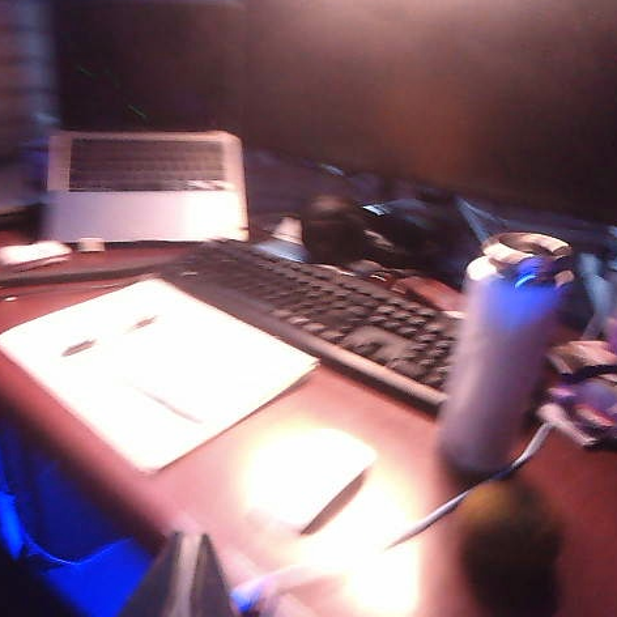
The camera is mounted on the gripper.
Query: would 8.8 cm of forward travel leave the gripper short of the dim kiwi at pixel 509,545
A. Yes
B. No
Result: A.
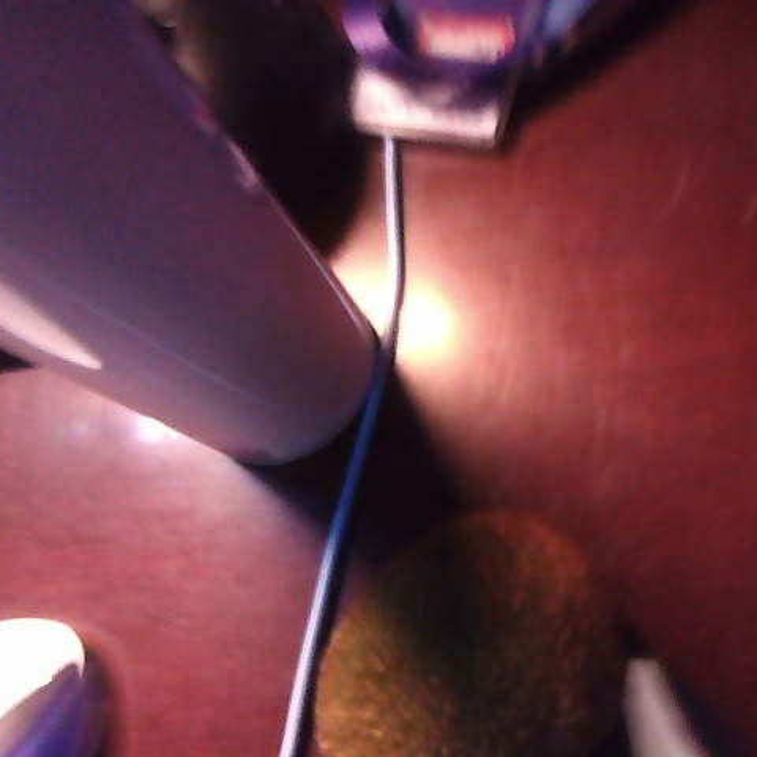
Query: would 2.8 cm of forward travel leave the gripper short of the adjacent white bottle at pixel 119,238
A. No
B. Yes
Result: B.
